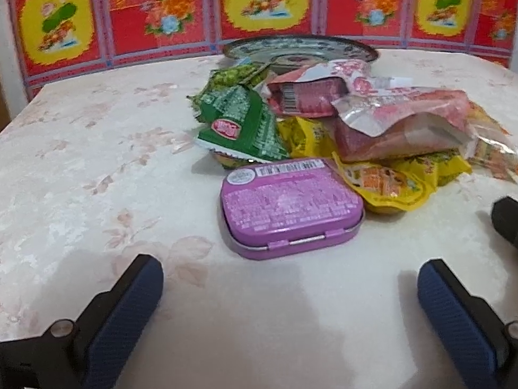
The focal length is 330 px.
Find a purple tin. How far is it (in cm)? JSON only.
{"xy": [295, 206], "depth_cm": 12.8}
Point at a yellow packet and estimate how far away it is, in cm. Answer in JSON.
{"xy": [388, 191], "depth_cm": 13.6}
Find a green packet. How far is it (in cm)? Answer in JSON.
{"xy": [242, 124], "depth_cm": 16.1}
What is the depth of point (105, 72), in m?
0.350
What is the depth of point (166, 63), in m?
0.360
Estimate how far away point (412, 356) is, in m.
0.090
